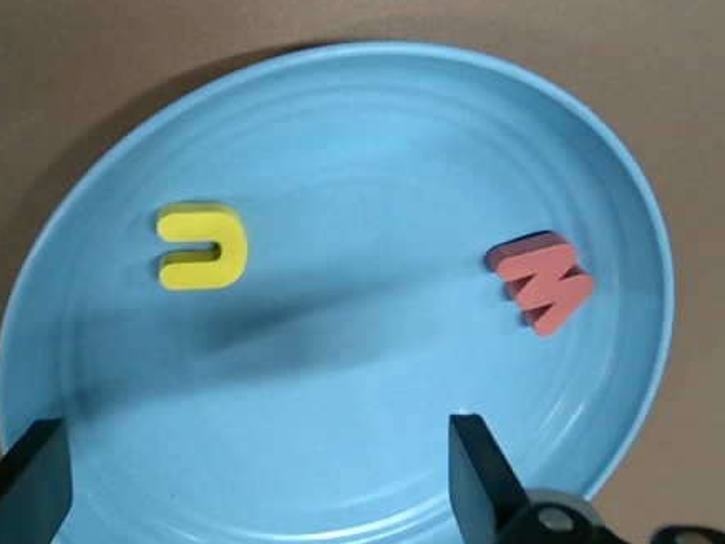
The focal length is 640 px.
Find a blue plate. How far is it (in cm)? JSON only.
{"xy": [257, 422], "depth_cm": 20.7}
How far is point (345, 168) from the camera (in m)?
0.184
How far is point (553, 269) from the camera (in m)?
0.198
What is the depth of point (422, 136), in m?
0.184
